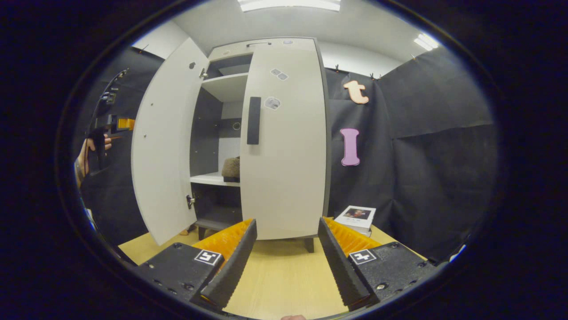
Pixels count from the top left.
the book at 356,218 vs point 188,254 nearer: Point 188,254
point 298,162 → the book at 356,218 length: 44 centimetres
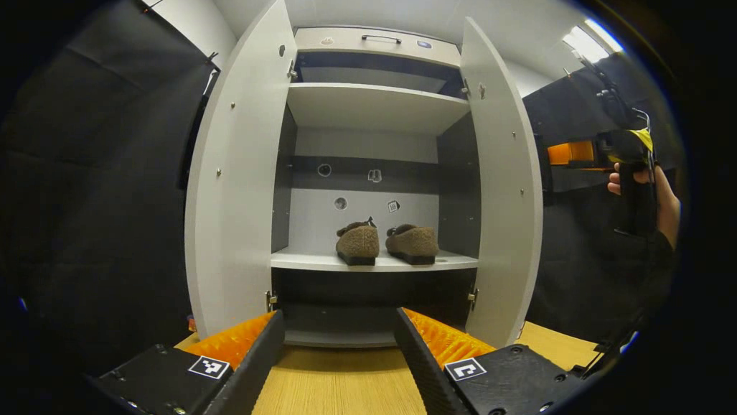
point 491,327 vs the drawer at 379,40 nearer: Point 491,327
the drawer at 379,40 → point 491,327 length: 92 centimetres
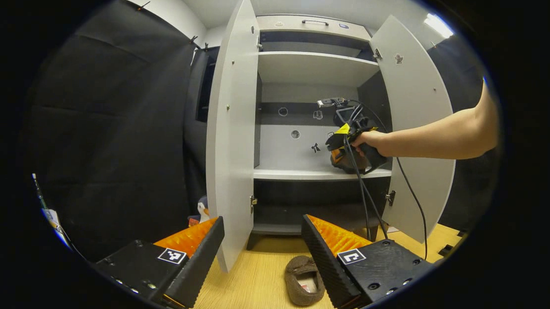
point 209,199 vs point 277,188 nearer: Point 209,199
the white shoe cabinet at 314,67 → point 283,84 length: 20 centimetres
